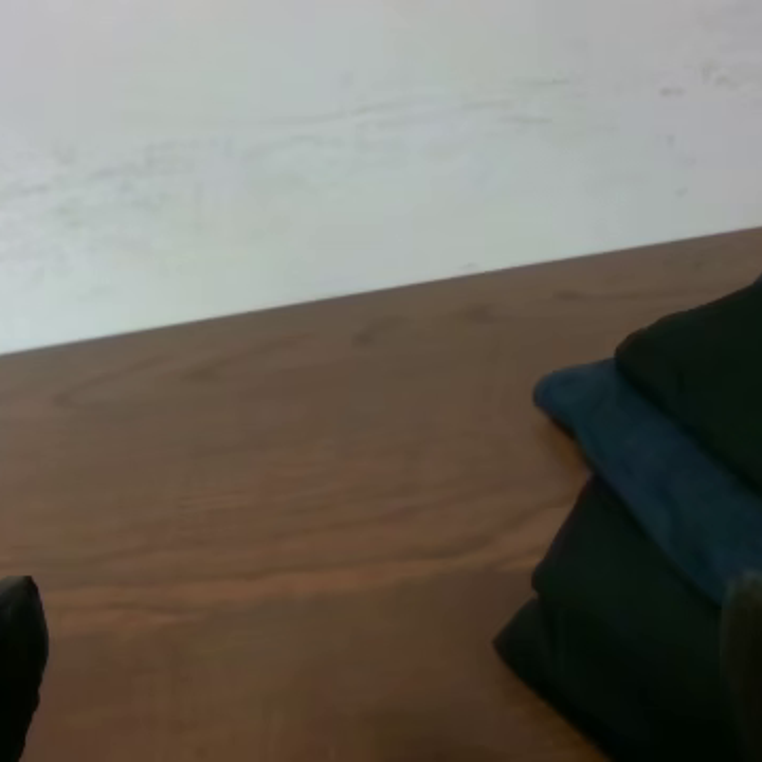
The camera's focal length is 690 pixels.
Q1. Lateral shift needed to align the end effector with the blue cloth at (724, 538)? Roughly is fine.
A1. right: 138mm

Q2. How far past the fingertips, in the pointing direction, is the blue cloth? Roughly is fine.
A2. 151mm

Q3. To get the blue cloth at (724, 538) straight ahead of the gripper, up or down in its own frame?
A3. down

